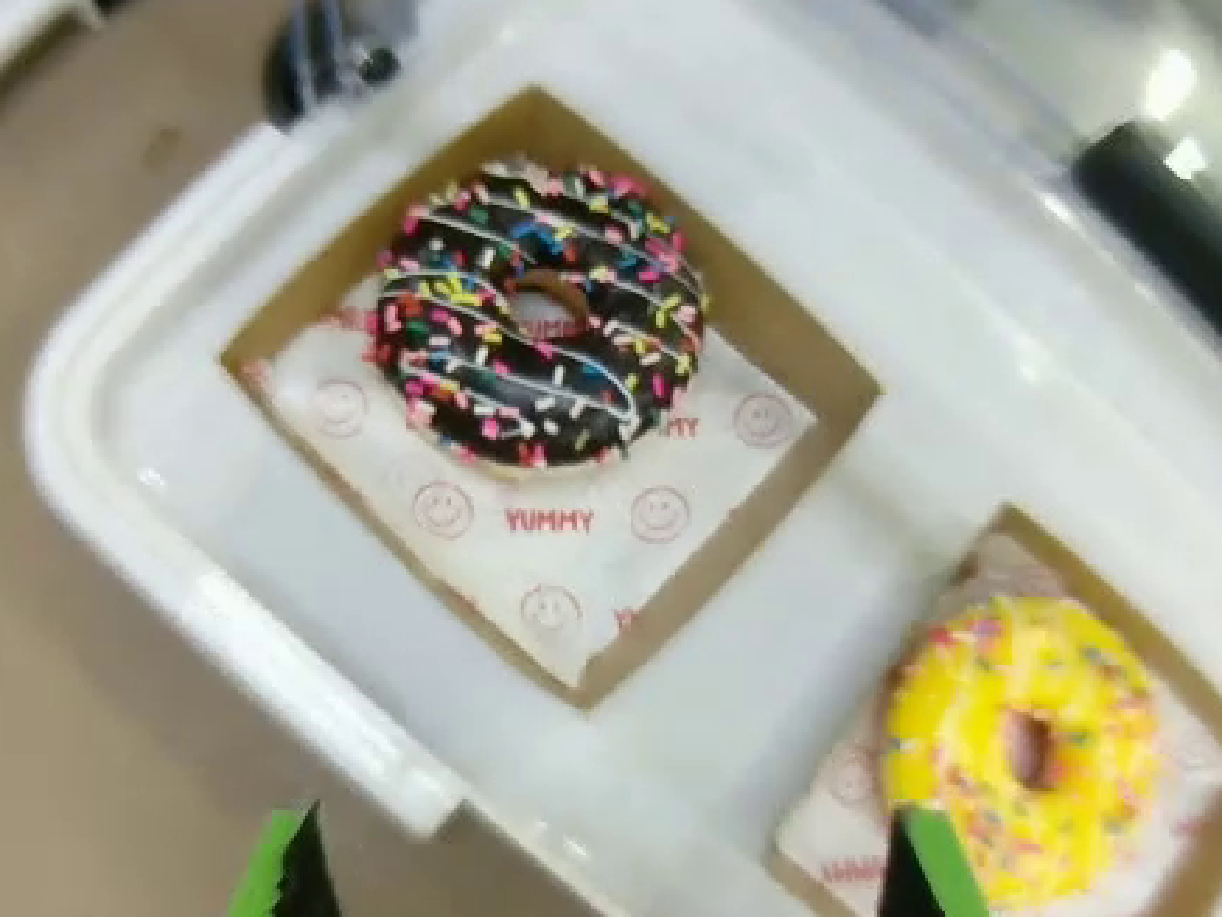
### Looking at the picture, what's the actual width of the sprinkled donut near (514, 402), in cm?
9 centimeters.

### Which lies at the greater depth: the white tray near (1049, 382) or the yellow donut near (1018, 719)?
The white tray.

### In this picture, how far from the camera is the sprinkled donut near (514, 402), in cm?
26 centimeters.

